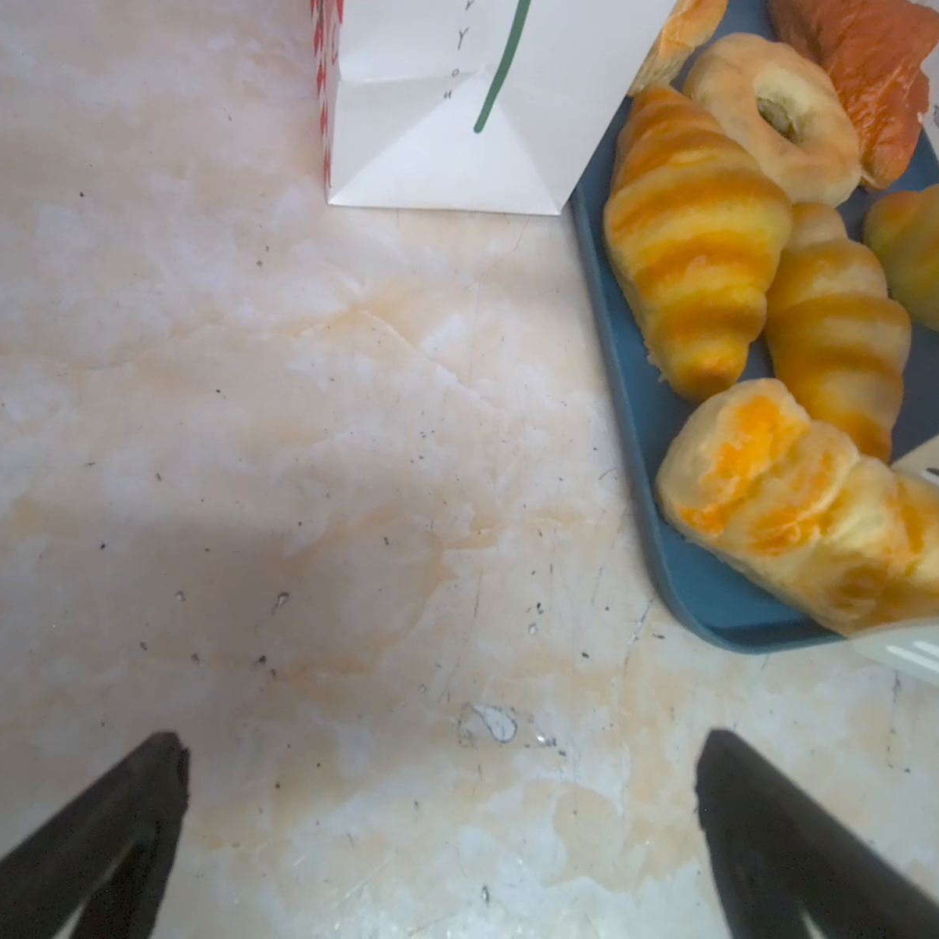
Measured from the fingertips, the dark blue plastic tray at pixel (x=728, y=624) is 17.2 cm away.
